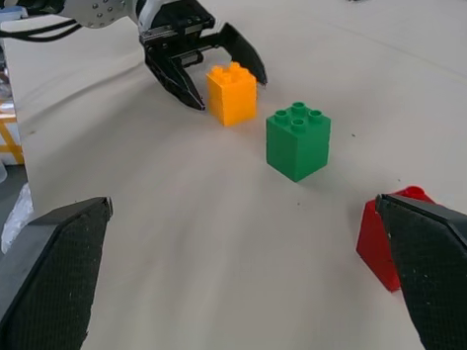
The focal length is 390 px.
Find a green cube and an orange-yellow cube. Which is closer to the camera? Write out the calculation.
Green cube: pixel (297, 131), depth: about 25.1 cm
Orange-yellow cube: pixel (231, 103), depth: about 31.9 cm
Comparison: 25.1 < 31.9
Closer: green cube
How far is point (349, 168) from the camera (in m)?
0.274
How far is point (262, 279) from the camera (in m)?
0.209
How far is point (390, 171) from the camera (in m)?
0.266
